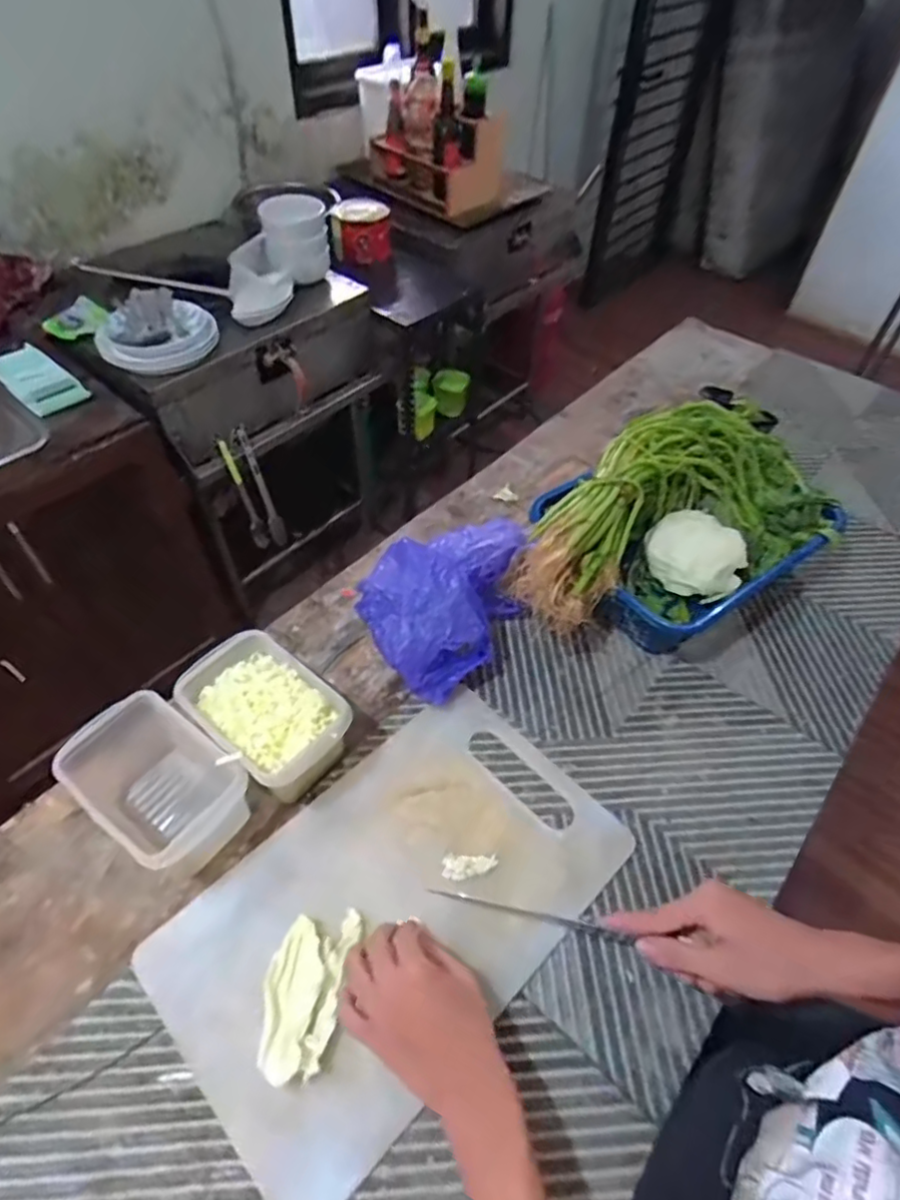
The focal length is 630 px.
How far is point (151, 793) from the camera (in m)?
0.537
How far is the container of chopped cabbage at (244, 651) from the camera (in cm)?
63.2
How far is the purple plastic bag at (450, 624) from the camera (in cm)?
70.8
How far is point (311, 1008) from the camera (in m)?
0.501
